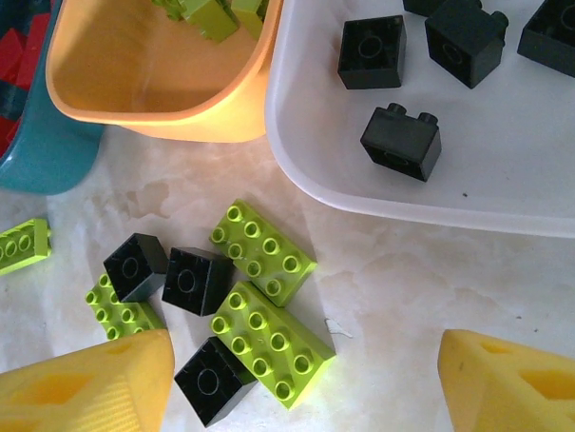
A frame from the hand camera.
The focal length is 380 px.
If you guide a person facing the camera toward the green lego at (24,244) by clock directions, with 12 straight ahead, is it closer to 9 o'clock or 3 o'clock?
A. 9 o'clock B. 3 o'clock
B
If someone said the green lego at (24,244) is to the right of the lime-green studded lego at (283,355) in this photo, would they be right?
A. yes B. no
B
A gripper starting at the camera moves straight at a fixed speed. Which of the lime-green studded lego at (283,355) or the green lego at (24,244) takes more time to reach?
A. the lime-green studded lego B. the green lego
B
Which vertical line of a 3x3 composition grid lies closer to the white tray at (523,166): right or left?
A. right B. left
A
